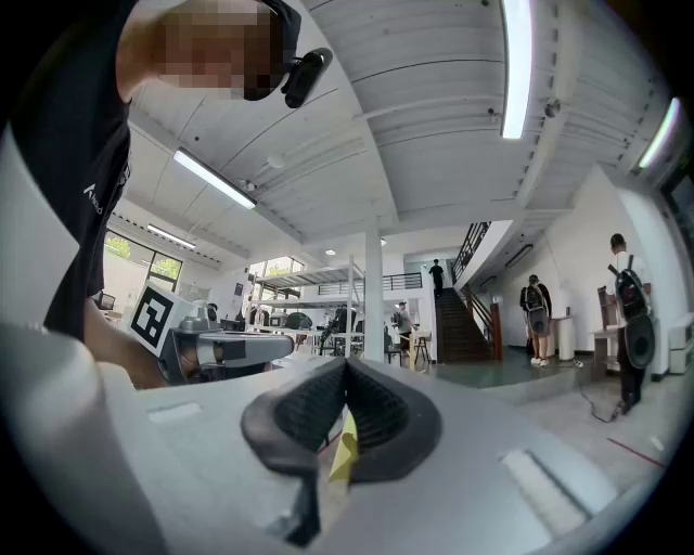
The point at [256, 210] lies at roughly 8.4 feet from the camera.
From the viewpoint of this photo, the point at [215, 224] is 10.3 feet away.
Depth-wise, the point at [296, 221] exceeds the point at [444, 215] by 2.1 feet.
The estimated distance from the point at [369, 352] to the point at [215, 224] is 14.0 feet.
The Euclidean distance from the point at [296, 221] to the point at [436, 217] measures 8.8 feet.
The point at [369, 352] appears at a camera distance of 7.7 feet.
From the lens, the point at [376, 324] is about 7.9 feet away.
The point at [436, 217] has a depth from the camera of 8.5 feet.
